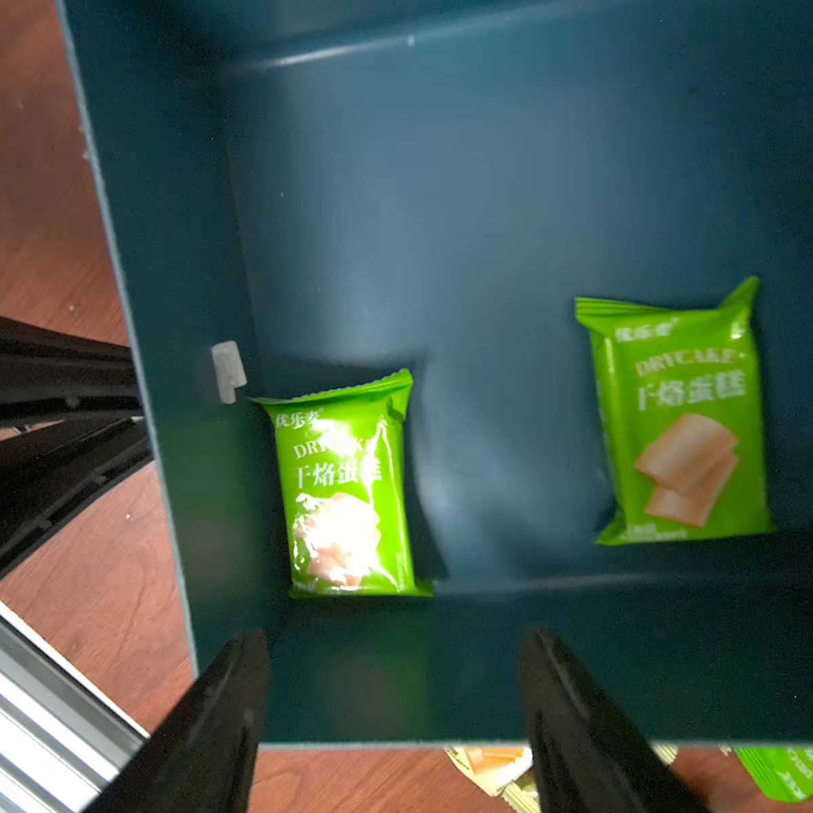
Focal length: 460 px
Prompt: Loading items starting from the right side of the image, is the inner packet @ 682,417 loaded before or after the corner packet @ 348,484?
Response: Before.

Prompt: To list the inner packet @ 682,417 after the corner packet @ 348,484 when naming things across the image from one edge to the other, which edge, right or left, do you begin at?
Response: Left.

